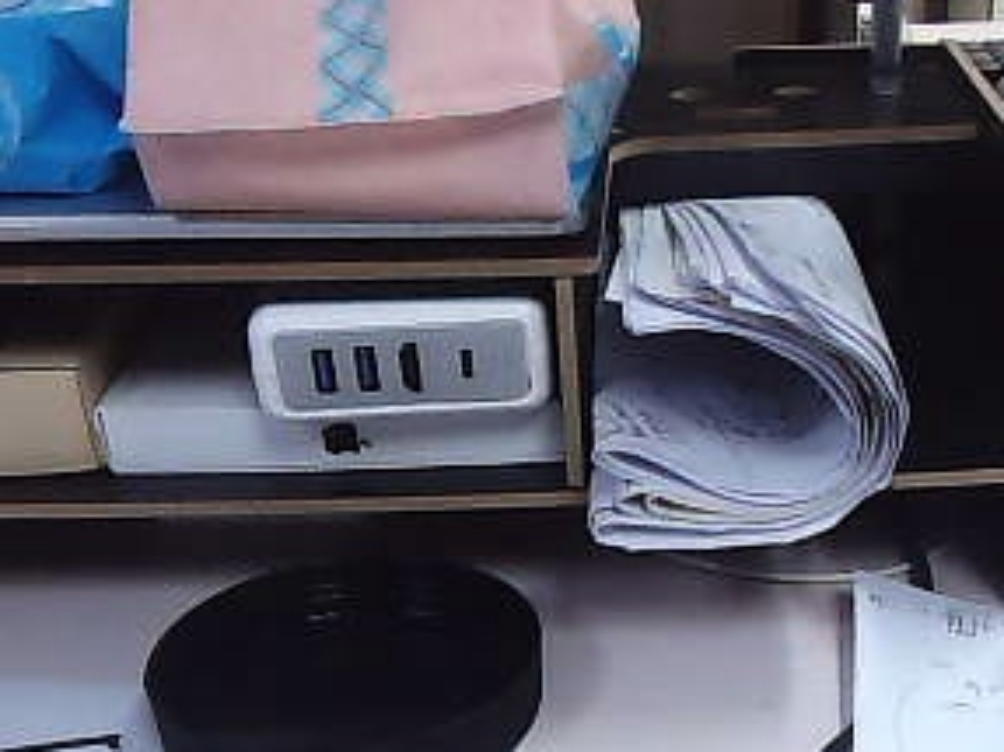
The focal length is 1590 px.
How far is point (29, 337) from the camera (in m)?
0.442
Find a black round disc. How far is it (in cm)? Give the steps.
Position in the image: (323, 690)
Endpoints: (148, 690), (540, 690)
Apparent span = 540 − 148 = 392 px
Physical span ≈ 9.8 cm
Distance from the camera = focal length × physical span / apparent span = 1590 × 9.8 / 392 = 39.8 cm
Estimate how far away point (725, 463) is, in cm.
40.3
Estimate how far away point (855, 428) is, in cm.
39.3
